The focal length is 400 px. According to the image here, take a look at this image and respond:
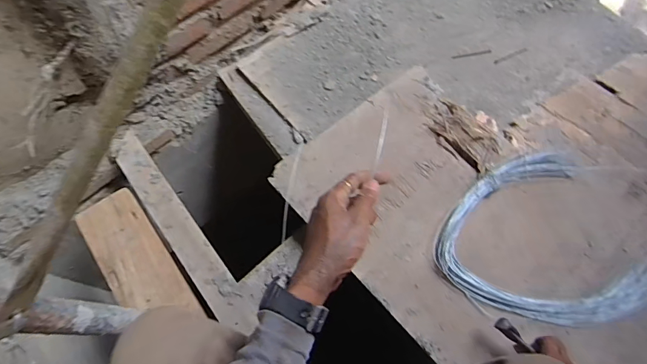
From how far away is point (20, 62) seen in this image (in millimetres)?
690

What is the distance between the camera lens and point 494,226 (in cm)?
80.7

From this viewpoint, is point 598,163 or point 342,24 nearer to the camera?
point 598,163

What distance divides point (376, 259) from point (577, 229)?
41.5cm

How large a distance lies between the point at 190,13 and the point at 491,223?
781 millimetres

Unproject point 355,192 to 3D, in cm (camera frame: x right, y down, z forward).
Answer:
(3.6, 1.1, 44.8)

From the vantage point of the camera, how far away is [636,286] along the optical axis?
75.0 cm

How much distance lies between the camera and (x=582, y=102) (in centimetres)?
94.3

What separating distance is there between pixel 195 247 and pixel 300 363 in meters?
0.49

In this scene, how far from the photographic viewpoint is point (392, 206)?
0.82 m

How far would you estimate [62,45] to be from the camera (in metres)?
0.71

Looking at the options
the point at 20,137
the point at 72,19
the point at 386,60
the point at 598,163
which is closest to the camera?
the point at 72,19

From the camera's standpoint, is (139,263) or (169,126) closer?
(139,263)

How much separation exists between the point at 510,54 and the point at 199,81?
2.609 feet

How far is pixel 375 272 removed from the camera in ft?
2.53

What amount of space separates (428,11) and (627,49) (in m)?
0.50

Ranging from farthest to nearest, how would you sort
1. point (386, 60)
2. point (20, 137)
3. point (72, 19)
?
1. point (386, 60)
2. point (20, 137)
3. point (72, 19)

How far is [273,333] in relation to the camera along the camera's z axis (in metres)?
0.36

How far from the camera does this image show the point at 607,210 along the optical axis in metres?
0.83

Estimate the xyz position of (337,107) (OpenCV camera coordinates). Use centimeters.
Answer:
(3.3, -17.6, 94.5)

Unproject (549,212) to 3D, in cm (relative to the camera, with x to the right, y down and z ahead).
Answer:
(46.0, 6.1, 81.7)

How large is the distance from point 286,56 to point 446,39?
415 millimetres

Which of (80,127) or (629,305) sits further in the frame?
(80,127)
